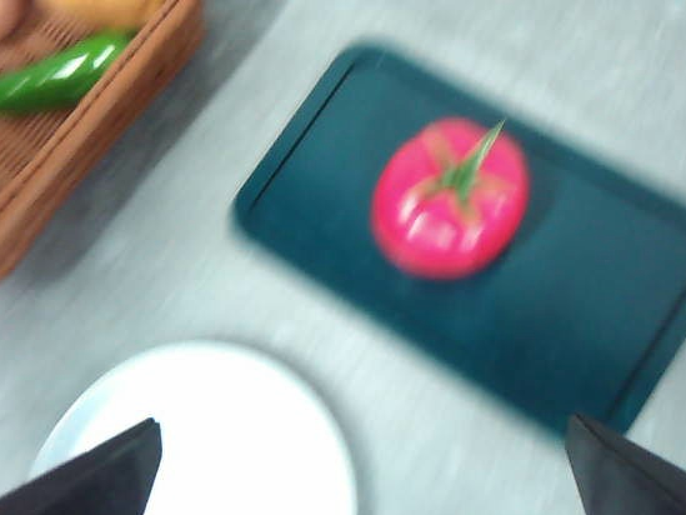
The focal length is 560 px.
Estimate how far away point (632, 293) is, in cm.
32.0
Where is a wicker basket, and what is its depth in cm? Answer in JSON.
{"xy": [39, 175], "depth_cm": 30.6}
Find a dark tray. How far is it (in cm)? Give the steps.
Position in the image: (572, 325)
Endpoints: (294, 116), (674, 352)
Size in the image = sqrt((674 - 294)**2 + (352 - 116)**2) = 447 px
Physical size ~ 26.5 cm
Depth = focal length * physical size / size in the image = 560 * 26.5 / 447 = 33.2 cm
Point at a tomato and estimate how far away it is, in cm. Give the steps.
Position in the image: (452, 188)
Endpoints: (375, 189), (525, 207)
Size in the image = sqrt((525 - 375)**2 + (207 - 189)**2) = 151 px
Physical size ~ 7.7 cm
Depth = focal length * physical size / size in the image = 560 * 7.7 / 151 = 28.6 cm
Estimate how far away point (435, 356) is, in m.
0.324
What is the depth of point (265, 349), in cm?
34.1
